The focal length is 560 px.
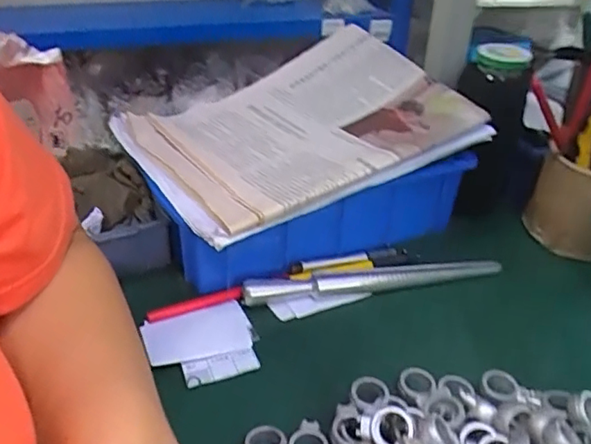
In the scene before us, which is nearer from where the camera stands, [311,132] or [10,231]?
[10,231]

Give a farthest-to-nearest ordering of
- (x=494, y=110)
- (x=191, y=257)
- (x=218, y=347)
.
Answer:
(x=494, y=110) → (x=191, y=257) → (x=218, y=347)

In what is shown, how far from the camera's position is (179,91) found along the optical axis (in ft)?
7.77

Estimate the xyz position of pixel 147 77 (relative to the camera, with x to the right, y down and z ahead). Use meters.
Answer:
(-0.638, -0.623, 2.395)

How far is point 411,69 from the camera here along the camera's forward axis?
2.051 feet

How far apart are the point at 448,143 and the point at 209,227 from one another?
0.753 feet

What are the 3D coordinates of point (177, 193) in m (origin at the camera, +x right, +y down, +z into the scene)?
(-0.096, -0.023, 0.453)

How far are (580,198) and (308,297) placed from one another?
0.28m

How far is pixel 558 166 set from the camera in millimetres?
525

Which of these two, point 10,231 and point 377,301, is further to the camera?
point 377,301

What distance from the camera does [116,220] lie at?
1.647 ft

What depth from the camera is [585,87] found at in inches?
18.61

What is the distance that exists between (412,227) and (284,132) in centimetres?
15.7

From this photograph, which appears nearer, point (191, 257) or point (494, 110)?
point (191, 257)

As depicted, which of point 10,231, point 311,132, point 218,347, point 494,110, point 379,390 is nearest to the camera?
point 10,231

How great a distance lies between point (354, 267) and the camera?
502 mm

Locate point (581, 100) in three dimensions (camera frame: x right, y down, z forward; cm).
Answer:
(25.3, -10.8, 49.2)

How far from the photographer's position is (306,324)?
466 mm

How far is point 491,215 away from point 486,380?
228 millimetres

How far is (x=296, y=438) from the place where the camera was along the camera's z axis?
0.35 meters

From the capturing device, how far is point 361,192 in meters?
0.47

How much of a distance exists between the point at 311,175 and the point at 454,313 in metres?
0.19
